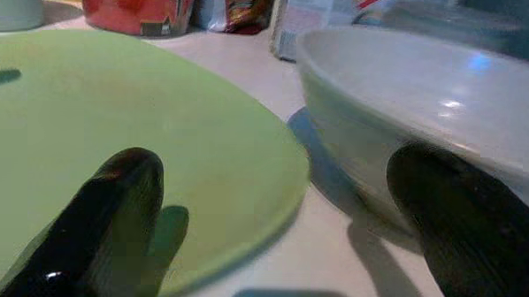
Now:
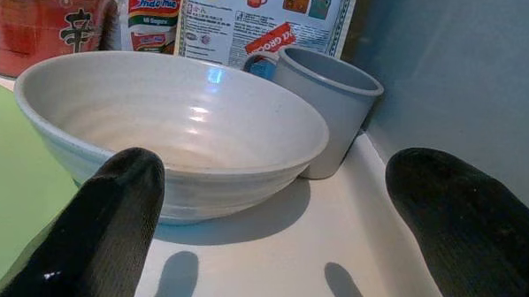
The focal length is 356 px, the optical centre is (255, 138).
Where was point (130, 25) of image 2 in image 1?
out of view
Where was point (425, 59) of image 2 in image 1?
out of view
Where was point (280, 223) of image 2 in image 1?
hidden
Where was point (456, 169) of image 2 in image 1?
on the gripper
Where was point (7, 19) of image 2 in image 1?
out of view
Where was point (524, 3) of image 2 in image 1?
out of view
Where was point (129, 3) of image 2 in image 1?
out of view
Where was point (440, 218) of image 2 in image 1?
on the gripper
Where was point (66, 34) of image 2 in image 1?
out of view
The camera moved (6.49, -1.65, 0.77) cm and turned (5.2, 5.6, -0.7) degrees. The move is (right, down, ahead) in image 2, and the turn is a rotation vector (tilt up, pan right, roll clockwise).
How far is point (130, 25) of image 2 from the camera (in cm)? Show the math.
Match in image 1: out of view, so can't triangulate
Depth by eye ≈ 38.1 cm
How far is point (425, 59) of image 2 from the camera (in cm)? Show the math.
Match in image 1: out of view, so can't triangulate
Depth by eye ≈ 23.0 cm
